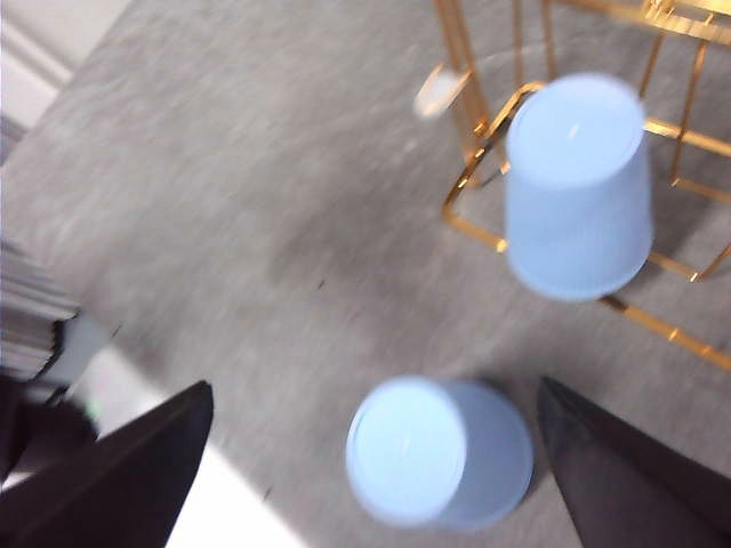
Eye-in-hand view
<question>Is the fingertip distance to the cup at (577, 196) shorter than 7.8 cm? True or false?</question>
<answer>False.</answer>
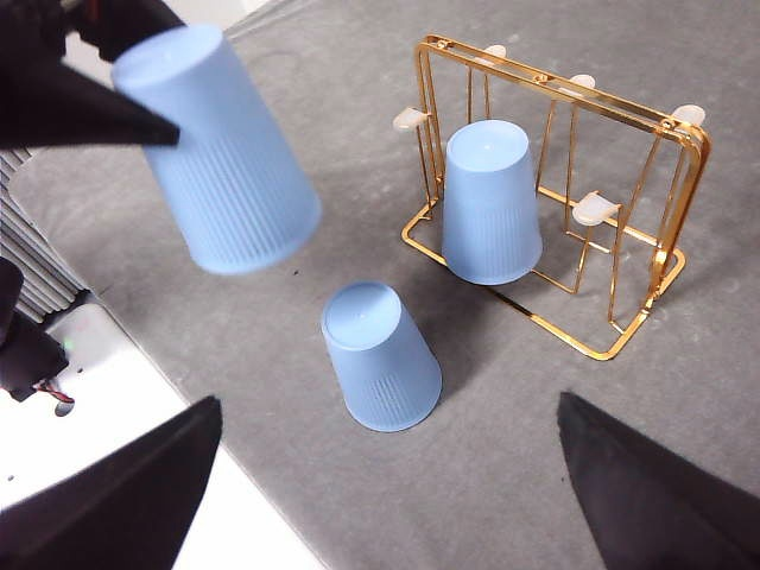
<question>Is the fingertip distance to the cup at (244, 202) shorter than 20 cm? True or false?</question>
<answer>True.</answer>
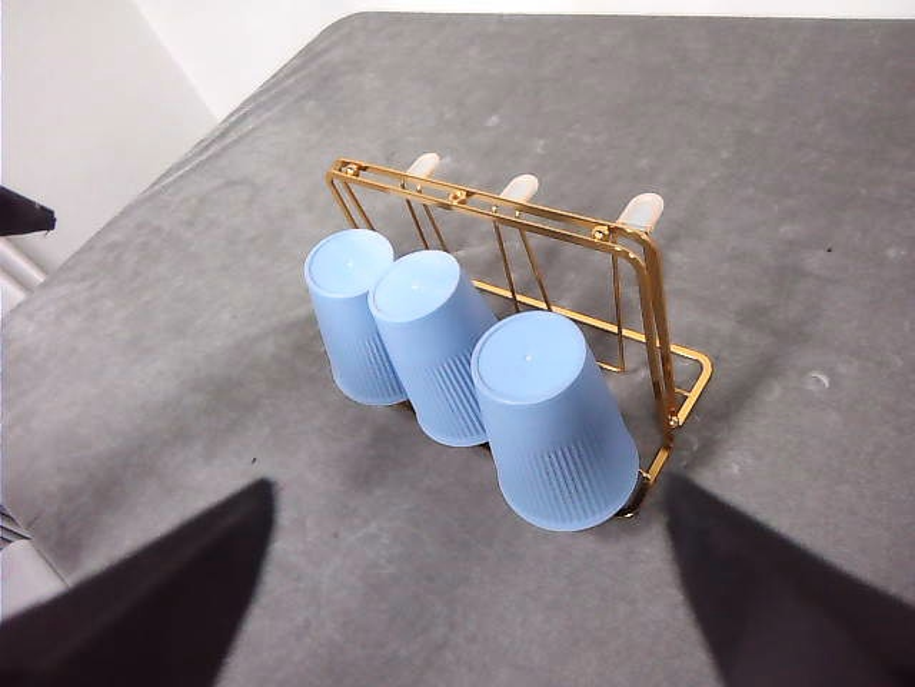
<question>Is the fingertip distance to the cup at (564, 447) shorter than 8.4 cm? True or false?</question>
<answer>False.</answer>
